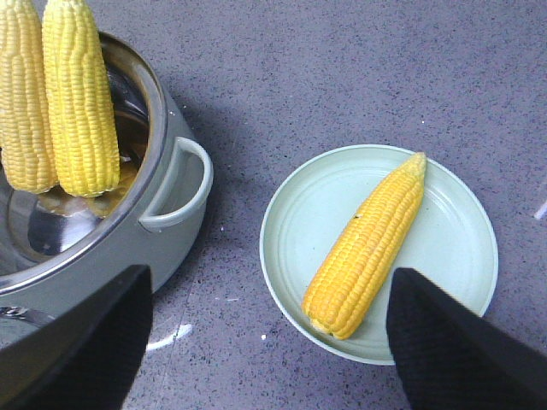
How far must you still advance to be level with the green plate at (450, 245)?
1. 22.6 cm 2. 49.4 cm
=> 1
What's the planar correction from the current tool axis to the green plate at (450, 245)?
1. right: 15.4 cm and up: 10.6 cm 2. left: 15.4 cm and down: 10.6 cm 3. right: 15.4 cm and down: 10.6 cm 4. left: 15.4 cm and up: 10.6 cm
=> 3
